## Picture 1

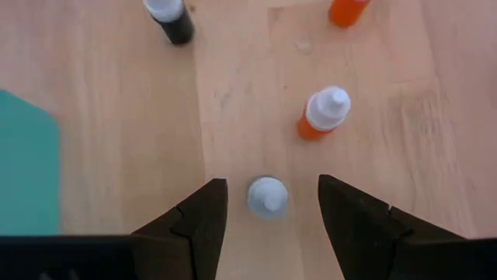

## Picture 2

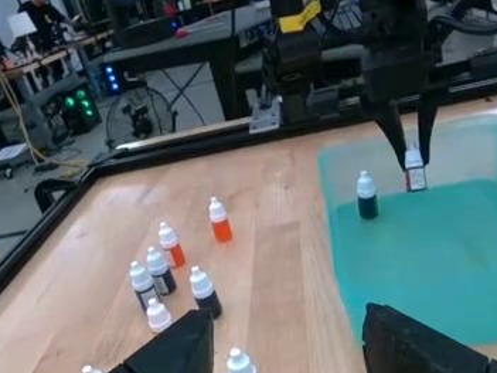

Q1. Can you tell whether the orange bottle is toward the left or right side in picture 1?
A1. Right.

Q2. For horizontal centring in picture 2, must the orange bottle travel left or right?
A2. Right.

